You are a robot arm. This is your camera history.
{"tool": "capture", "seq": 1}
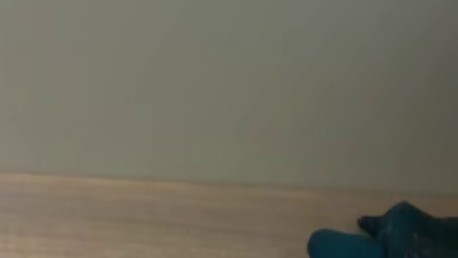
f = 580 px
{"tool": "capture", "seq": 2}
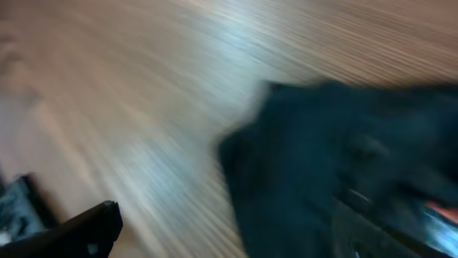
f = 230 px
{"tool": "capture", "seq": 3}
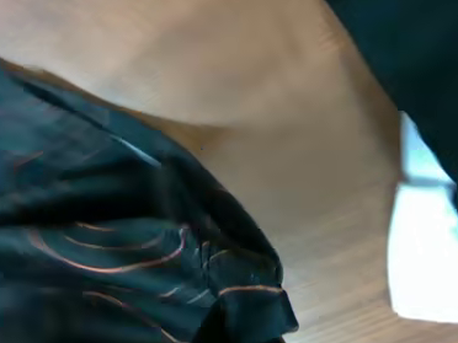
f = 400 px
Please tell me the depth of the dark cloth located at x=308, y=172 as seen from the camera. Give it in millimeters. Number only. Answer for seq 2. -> 196
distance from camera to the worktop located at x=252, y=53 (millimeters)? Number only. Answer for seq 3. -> 205
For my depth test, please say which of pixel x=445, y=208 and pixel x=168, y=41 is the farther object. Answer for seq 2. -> pixel x=168, y=41
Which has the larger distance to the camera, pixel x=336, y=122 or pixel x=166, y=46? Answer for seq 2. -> pixel x=166, y=46
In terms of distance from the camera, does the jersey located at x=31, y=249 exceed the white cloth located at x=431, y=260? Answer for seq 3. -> Yep.
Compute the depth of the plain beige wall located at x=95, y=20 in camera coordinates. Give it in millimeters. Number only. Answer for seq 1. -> 563
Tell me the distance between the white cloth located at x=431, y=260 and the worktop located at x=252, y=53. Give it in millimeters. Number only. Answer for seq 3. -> 142
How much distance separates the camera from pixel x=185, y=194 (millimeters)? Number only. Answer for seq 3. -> 227
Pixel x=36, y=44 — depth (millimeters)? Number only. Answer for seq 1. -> 567
